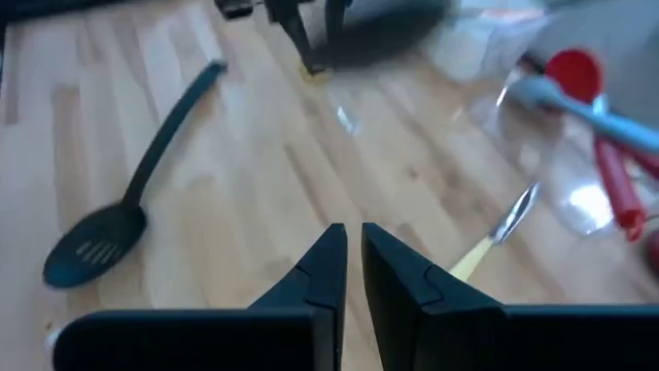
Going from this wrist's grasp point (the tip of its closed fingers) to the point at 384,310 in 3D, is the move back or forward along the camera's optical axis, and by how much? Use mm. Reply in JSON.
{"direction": "back", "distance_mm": 26}

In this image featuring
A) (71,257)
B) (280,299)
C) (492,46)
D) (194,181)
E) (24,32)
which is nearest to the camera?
(280,299)

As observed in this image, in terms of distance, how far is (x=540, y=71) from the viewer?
19.71 inches

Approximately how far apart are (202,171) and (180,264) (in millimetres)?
112

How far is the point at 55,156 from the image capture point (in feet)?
1.309

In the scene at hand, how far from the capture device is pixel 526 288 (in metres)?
0.327

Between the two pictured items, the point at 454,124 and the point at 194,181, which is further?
the point at 454,124

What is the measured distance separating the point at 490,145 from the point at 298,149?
0.245 m

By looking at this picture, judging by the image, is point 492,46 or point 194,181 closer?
point 194,181

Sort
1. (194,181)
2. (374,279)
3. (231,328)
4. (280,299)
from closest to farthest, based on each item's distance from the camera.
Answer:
(231,328), (280,299), (374,279), (194,181)

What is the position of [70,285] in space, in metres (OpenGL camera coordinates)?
(-0.221, -0.089, -0.286)

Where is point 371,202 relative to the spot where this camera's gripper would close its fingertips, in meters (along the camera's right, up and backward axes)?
(0.039, -0.004, -0.267)

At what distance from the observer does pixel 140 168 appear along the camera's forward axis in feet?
1.213

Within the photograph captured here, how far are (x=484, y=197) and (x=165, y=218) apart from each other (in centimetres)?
35.6

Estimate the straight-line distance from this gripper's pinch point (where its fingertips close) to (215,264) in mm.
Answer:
263

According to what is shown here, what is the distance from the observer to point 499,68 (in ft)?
1.584

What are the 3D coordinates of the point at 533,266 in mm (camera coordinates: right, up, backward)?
(211, -86, -339)

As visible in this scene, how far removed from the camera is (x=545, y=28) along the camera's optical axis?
0.422m

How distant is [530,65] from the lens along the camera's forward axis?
510mm

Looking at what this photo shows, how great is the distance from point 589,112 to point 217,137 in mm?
409

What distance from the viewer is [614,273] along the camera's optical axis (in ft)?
1.106

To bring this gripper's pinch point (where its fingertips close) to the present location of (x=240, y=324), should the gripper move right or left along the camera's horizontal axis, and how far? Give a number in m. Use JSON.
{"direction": "left", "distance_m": 0.019}

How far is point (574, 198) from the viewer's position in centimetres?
38.5

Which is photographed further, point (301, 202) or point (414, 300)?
point (301, 202)

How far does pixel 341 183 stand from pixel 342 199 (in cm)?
2.1

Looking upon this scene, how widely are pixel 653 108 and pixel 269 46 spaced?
543mm

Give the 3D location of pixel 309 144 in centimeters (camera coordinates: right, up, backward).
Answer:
(-2.2, 4.7, -41.9)
